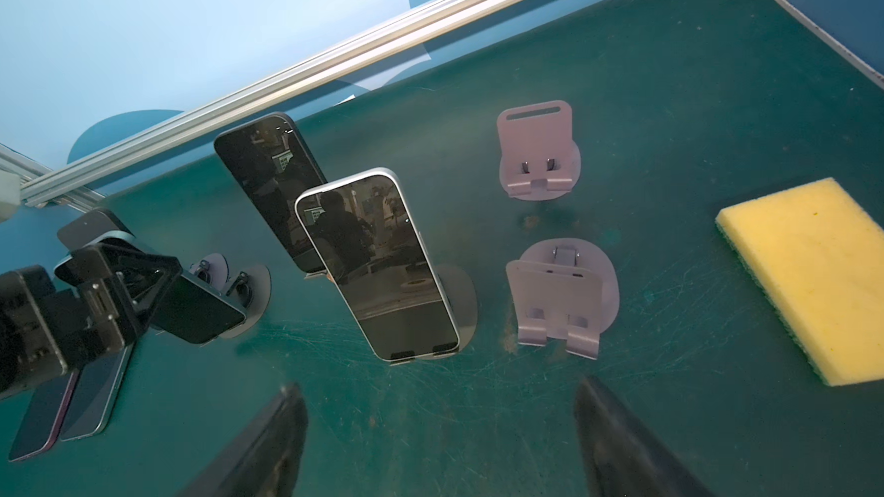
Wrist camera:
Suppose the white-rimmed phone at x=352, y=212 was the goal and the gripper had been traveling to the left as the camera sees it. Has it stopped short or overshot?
stopped short
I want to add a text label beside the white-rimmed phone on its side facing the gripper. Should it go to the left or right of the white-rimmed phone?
right
